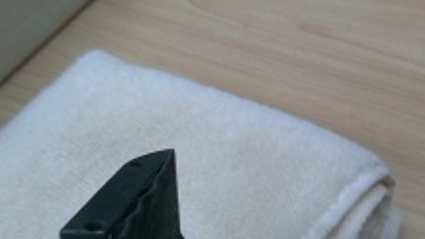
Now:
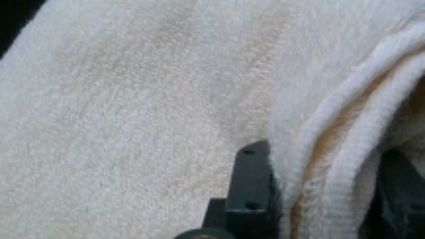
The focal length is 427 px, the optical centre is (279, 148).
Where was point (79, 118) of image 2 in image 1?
moved
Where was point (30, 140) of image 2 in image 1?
moved
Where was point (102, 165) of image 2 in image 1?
out of view
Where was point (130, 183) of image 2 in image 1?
out of view
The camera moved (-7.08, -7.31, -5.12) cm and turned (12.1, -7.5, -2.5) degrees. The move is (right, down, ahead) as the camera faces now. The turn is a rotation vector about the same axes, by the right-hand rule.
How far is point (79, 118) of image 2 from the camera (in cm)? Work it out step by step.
In image 1: it moved, so can't triangulate
Depth by eye ≈ 11.2 cm
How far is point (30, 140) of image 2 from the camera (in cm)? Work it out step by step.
In image 1: it moved, so can't triangulate
Depth by eye ≈ 11.2 cm
